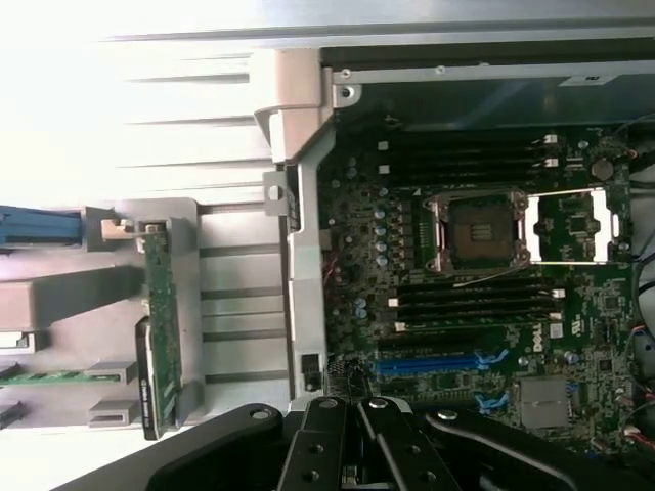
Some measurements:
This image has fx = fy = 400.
Question: Quick check: width of the CPU socket at (478, 224), in meters?
Answer: Around 0.081 m, I'd say.

Question: Of the motherboard at (476, 246) and the narrow green memory stick at (158, 329), which sits deeper in the scene?
Answer: The motherboard, it's more distant.

